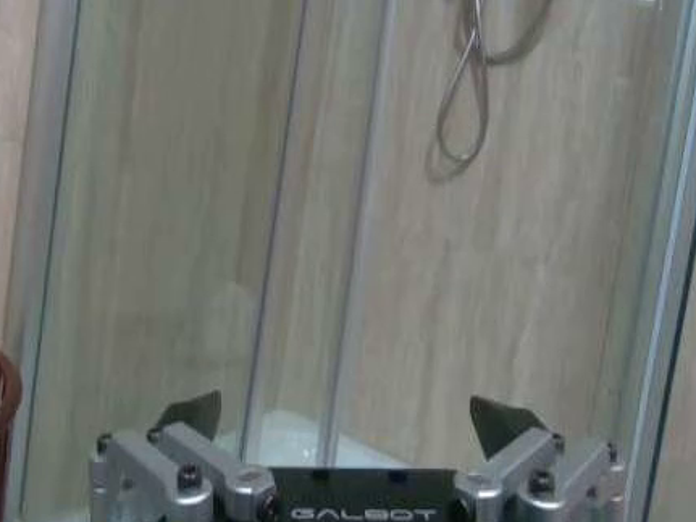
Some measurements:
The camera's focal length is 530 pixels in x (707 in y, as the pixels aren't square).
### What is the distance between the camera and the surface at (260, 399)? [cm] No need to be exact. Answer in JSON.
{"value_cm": 139}

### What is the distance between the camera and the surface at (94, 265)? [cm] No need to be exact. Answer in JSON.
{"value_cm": 76}

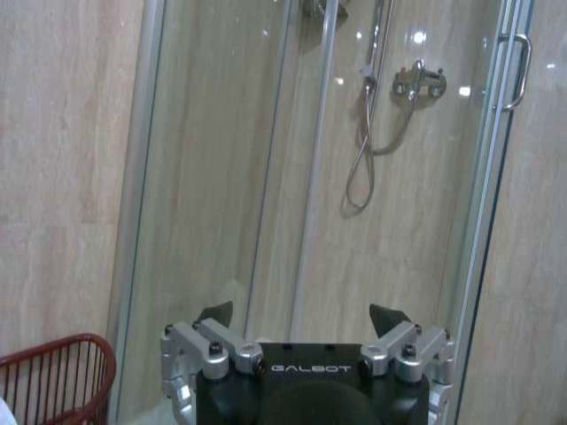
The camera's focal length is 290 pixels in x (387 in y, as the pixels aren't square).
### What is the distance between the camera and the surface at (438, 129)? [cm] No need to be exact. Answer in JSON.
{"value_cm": 123}

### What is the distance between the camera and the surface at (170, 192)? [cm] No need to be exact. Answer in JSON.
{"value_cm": 76}

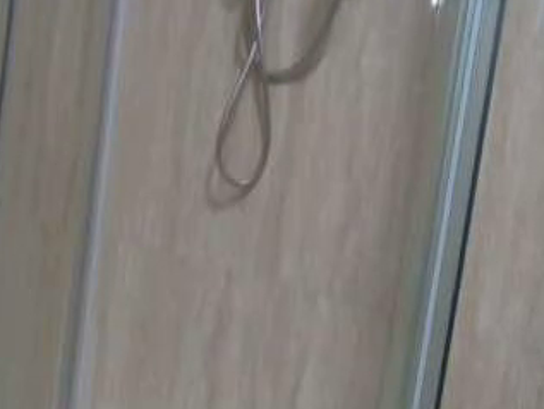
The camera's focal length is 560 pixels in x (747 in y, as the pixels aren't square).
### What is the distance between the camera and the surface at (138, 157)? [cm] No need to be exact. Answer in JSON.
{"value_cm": 136}

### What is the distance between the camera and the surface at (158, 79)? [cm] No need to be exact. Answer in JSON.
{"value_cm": 137}

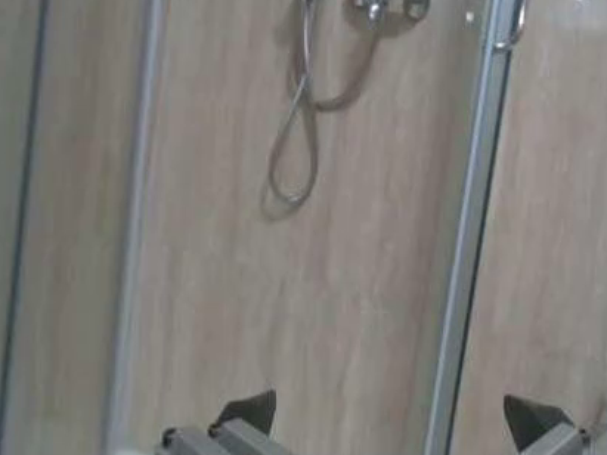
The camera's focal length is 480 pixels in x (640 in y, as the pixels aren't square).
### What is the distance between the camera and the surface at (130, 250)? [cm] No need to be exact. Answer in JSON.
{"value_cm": 58}

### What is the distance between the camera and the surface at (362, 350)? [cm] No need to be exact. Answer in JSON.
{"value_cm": 126}

